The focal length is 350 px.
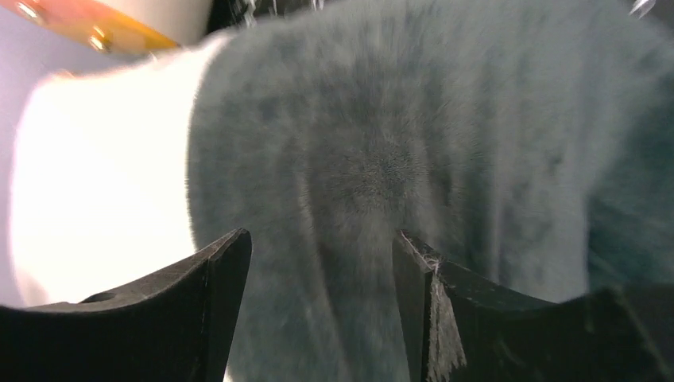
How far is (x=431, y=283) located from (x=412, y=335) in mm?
33

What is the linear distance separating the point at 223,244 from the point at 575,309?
104mm

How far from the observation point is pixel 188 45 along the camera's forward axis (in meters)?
0.471

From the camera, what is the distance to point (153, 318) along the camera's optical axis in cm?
6.9

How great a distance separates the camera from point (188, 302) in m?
0.086

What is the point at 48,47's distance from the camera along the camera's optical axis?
58.1cm

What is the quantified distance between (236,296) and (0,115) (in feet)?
2.285

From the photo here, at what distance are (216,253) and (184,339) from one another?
31mm

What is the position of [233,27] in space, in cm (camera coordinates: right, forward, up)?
(-16.5, 54.0, 26.3)

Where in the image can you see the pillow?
(95, 183)

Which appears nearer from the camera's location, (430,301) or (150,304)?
(150,304)

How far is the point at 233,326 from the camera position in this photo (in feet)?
0.408

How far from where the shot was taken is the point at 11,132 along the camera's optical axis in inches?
22.81

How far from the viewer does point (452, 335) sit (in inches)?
2.91

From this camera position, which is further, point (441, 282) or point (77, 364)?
point (441, 282)

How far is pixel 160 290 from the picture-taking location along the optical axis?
8.0cm

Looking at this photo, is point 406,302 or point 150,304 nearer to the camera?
point 150,304

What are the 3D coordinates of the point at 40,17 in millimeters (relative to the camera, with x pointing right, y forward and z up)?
(-362, 417, 216)
